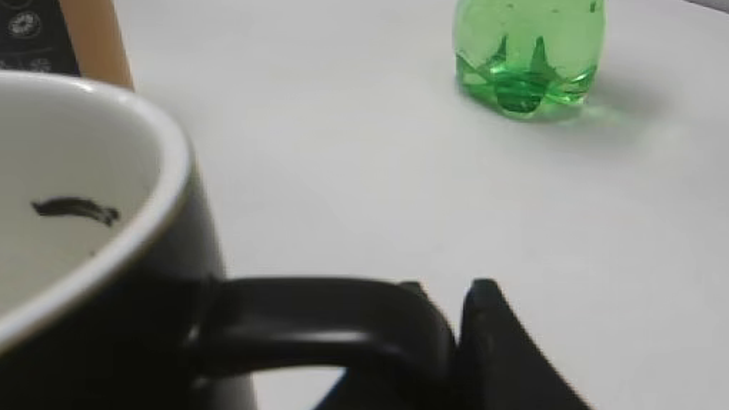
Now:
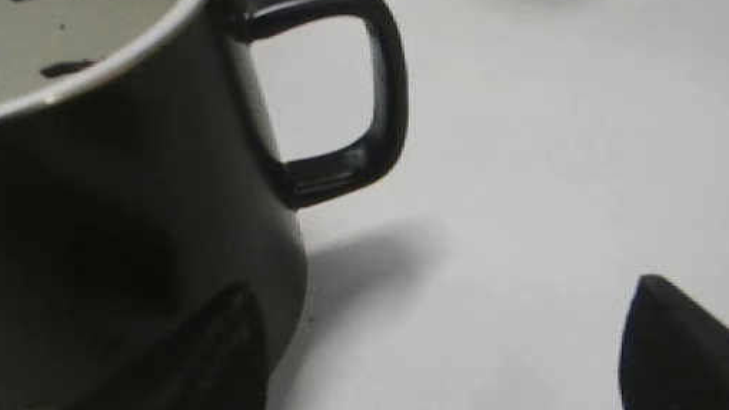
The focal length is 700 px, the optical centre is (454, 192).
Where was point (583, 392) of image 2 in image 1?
out of view
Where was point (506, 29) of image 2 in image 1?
[543, 185]
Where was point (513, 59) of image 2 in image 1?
[552, 223]
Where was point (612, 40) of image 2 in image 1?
[659, 204]
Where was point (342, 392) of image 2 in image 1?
out of view
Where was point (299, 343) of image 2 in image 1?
out of view
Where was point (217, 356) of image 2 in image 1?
on the gripper
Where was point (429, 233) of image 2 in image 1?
out of view
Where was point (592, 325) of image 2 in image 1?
out of view
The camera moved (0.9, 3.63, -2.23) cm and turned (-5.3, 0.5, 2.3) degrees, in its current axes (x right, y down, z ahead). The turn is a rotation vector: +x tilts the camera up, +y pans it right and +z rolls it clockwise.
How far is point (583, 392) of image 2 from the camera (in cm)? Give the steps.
Match in image 1: out of view, so can't triangulate
Estimated depth ~ 15.6 cm
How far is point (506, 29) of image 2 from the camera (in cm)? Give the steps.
Match in image 1: (543, 185)
Lens distortion: small
With the camera's turn undone = (543, 185) rotated by (5.3, -0.5, -2.3) degrees = (536, 117)
Shift in y = 117 - 29 = 88 px
Pixels from centre = 117 - 192 = -75 px
Depth = (focal length * move down - pixels from centre * move ahead) / shift = (700 * 3.63 - (-75) * (-2.23)) / 88 = (2541 - 167.25) / 88 = 2373.75 / 88 = 27.0 cm
